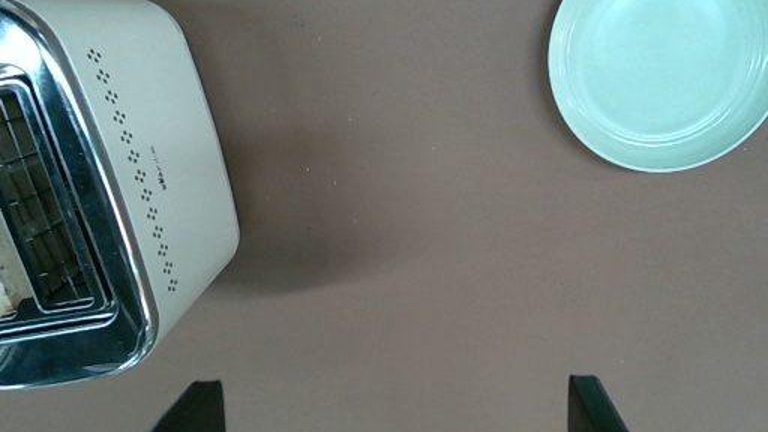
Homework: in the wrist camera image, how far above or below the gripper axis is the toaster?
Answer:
Up by 2 centimeters.
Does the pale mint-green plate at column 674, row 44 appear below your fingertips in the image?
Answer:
No.
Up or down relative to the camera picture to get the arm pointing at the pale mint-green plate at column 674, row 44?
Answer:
Up.
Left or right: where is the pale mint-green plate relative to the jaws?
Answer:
Right.
